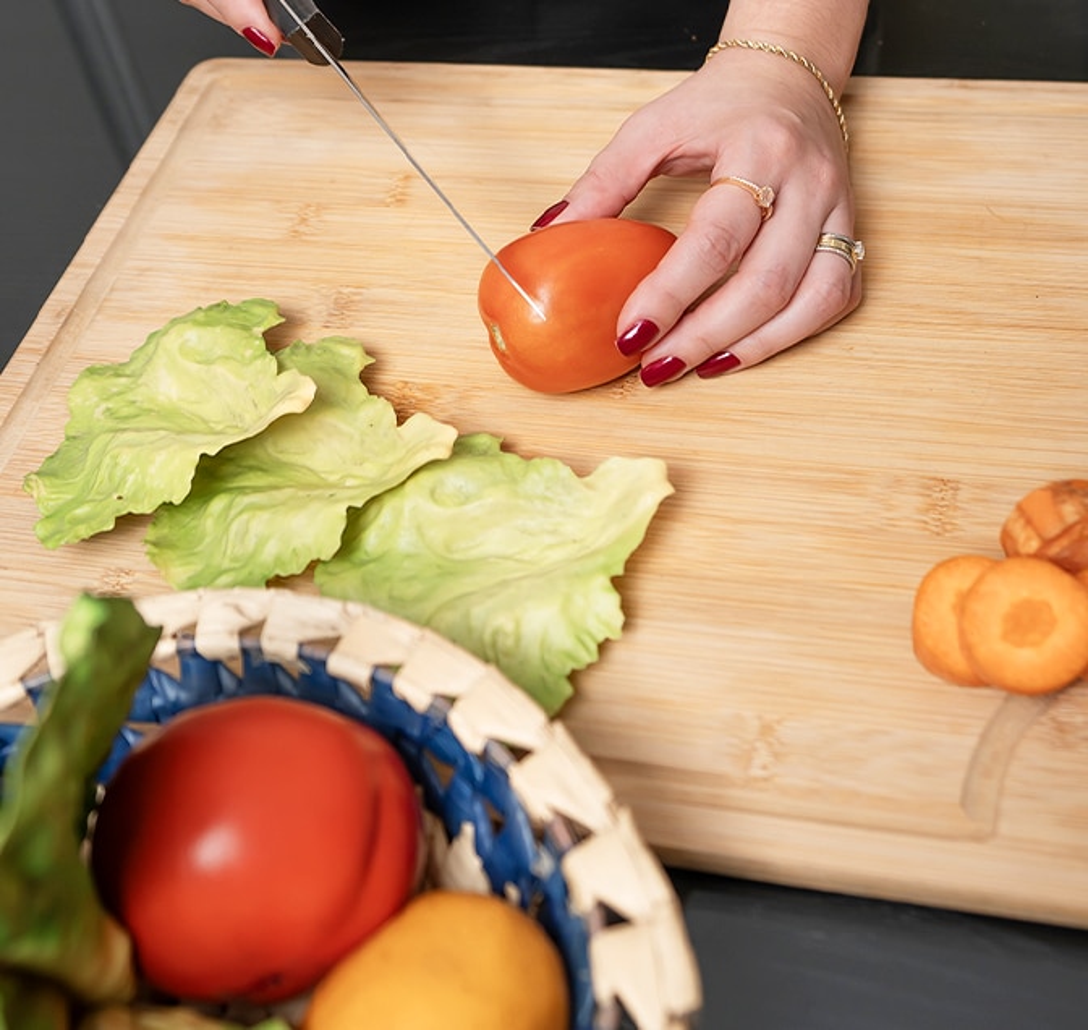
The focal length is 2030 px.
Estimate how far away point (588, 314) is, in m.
0.666
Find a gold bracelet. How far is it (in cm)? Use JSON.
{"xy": [797, 62], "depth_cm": 74.3}
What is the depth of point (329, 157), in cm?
80.0
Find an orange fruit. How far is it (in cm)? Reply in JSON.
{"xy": [449, 972], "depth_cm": 48.6}
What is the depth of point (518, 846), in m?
0.523
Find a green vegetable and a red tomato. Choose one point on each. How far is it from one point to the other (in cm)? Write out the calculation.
Green vegetable: pixel (502, 557), depth ≈ 63.8 cm
Red tomato: pixel (256, 846), depth ≈ 49.8 cm
Difference across the image ≈ 8.9 cm
Depth difference = 63.8 − 49.8 = 14.0 cm
Straight-line distance = √(difference across the image² + depth difference²) = √(8.9² + 14.0²) = 16.6 cm
